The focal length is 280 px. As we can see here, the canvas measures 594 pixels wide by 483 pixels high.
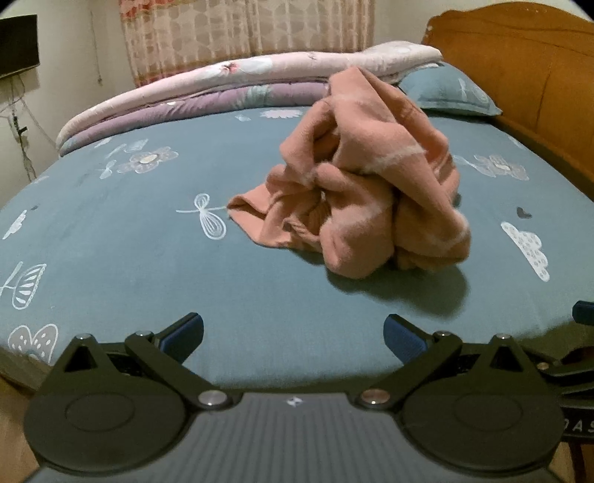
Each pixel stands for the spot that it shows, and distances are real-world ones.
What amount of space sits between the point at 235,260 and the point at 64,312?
0.254 m

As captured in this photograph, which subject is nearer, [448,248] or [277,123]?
[448,248]

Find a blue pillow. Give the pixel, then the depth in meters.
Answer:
(450, 93), 0.791 meters

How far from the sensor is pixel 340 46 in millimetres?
1950

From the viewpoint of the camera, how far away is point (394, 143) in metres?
0.202

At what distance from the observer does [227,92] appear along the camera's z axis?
925 mm

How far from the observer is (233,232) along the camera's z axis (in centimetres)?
36.8

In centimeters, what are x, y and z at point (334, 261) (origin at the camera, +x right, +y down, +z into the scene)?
(4.1, 1.1, 27.7)

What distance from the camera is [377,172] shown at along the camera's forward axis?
8.70 inches

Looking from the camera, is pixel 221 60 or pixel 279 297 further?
pixel 221 60

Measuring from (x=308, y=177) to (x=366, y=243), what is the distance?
0.090 m

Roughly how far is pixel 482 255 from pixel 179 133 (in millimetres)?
871

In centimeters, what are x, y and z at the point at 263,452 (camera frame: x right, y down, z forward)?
(-0.6, 3.8, 4.2)

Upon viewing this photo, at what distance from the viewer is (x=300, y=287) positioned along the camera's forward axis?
0.969ft

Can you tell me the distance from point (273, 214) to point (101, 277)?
10.05 inches

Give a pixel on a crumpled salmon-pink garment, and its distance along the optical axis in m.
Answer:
(364, 185), 0.240 m

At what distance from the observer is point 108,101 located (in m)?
0.914

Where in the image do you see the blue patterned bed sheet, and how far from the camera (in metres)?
(129, 229), 0.391 metres

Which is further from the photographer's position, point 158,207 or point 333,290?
point 158,207

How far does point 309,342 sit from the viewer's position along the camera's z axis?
24.6cm

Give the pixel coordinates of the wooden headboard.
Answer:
[527, 66]
